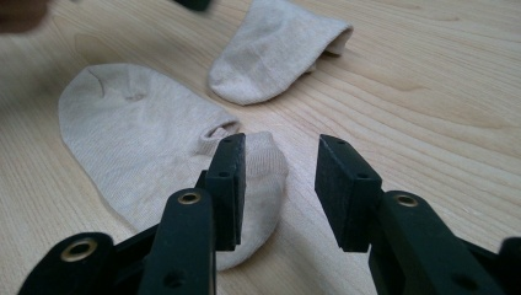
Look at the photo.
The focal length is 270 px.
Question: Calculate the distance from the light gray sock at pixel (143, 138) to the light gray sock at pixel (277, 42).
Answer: 109 millimetres

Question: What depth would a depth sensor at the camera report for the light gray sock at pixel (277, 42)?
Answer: 181 millimetres

